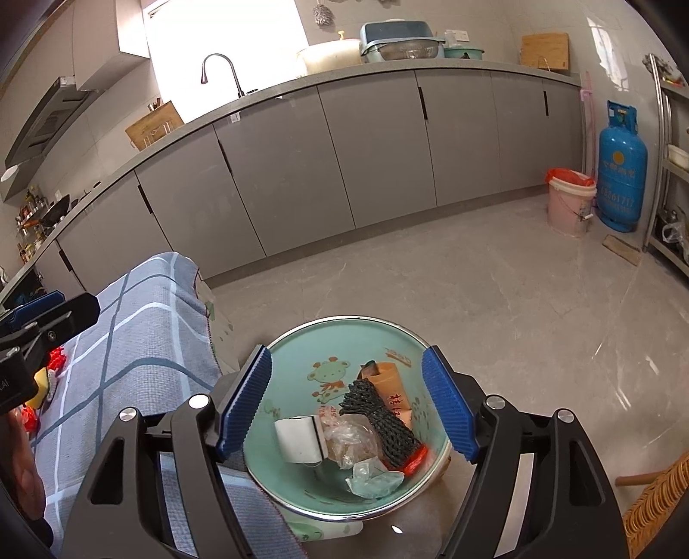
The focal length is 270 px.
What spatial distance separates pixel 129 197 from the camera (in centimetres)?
86.6

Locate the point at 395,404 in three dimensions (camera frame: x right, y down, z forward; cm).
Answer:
(6.3, 15.4, 30.7)

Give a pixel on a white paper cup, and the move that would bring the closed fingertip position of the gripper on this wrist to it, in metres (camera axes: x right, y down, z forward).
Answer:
(299, 438), offset (-0.054, 0.142, 0.134)

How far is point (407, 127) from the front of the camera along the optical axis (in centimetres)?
93.9

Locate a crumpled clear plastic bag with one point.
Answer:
[349, 438]

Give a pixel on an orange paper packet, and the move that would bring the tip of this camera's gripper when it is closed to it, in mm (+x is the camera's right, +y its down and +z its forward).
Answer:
[389,380], offset (54, 84, 179)

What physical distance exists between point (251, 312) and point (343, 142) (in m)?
0.78

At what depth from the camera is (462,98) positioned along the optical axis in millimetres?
875

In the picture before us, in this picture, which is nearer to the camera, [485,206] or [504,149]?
[504,149]

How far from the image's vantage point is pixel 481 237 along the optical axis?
104.2cm

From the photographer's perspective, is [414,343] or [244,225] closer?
[414,343]

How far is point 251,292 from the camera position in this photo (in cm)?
114.4

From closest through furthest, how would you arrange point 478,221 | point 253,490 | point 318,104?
point 253,490 < point 318,104 < point 478,221

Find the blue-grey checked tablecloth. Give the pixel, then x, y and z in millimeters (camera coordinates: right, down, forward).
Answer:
[142, 344], at (-197, 60, 199)

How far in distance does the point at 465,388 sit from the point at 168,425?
3.91 inches

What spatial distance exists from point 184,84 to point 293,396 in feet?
5.71

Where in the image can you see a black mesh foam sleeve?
(379, 419)

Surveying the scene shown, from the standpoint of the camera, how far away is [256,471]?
0.605ft

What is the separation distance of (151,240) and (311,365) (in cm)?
114.8

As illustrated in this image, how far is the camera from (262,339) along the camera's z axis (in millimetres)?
894

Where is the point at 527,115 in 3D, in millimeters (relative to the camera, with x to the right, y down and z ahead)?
(942, -864, 921)

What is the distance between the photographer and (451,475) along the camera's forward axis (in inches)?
15.91
